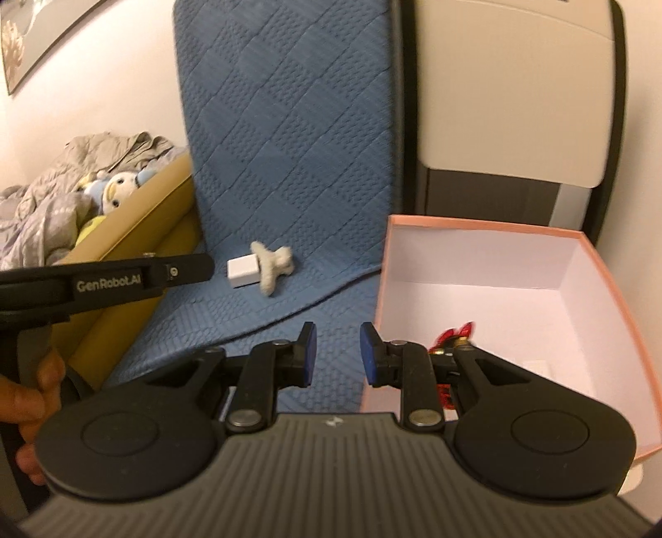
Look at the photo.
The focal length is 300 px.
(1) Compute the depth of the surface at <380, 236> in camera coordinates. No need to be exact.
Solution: 47 cm
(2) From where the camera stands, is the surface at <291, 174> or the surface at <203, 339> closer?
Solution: the surface at <203, 339>
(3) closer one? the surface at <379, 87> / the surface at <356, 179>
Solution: the surface at <379, 87>
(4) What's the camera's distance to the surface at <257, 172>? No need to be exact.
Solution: 47 cm
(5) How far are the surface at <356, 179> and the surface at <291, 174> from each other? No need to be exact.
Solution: 10 cm
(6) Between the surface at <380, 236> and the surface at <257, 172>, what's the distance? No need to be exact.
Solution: 22 cm
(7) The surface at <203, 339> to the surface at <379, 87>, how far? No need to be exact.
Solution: 42 cm
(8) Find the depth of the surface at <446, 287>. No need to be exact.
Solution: 45 cm
